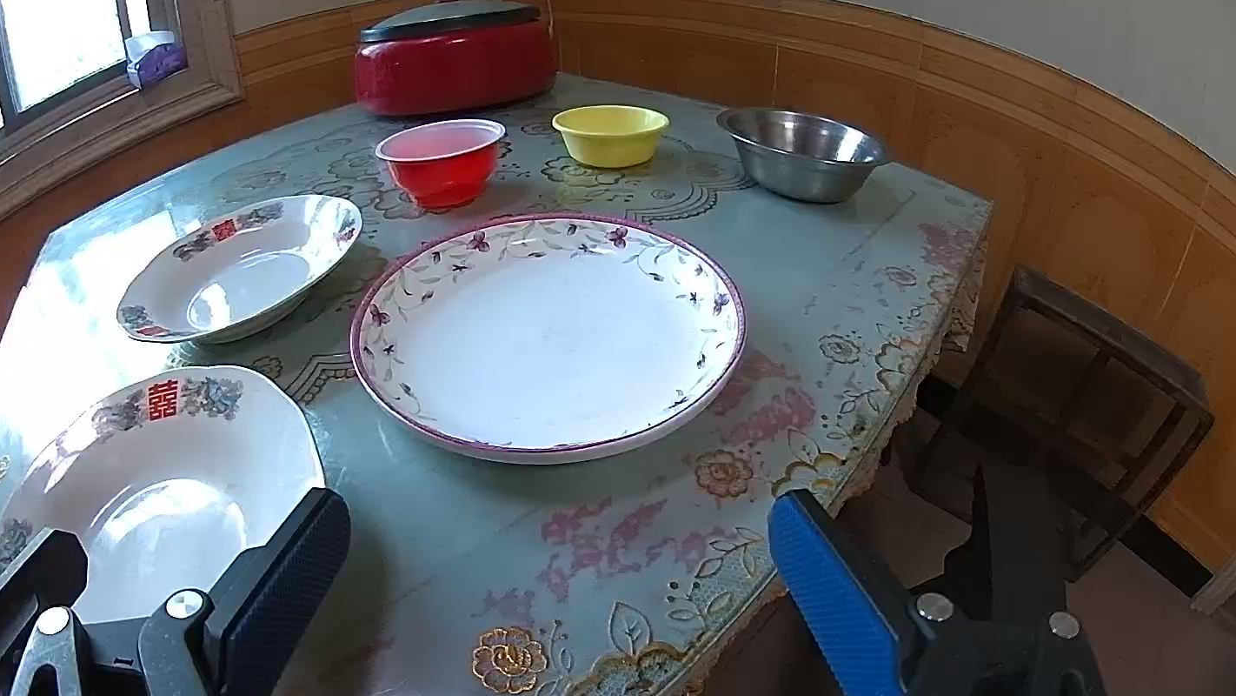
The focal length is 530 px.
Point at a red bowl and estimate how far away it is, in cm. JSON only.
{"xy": [444, 162], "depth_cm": 41.0}
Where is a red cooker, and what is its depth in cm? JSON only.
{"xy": [455, 62], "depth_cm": 67.2}
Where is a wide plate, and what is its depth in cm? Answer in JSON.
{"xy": [548, 334], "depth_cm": 29.6}
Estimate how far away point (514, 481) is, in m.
0.229
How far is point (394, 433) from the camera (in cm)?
25.2
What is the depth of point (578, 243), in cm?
36.0
